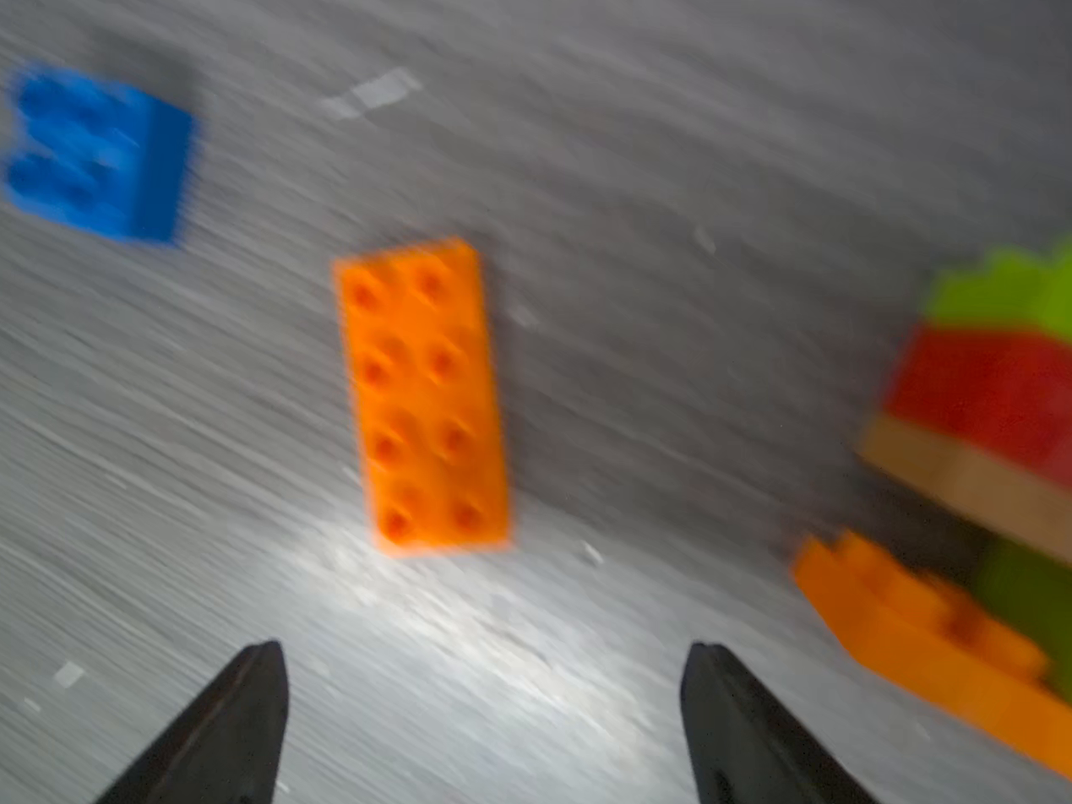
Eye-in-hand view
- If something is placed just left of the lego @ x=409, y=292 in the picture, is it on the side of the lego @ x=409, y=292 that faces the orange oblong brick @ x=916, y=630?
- No
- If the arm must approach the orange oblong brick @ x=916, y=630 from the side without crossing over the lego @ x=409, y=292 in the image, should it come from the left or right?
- Right
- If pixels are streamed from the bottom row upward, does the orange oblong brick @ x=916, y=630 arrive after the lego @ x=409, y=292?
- No
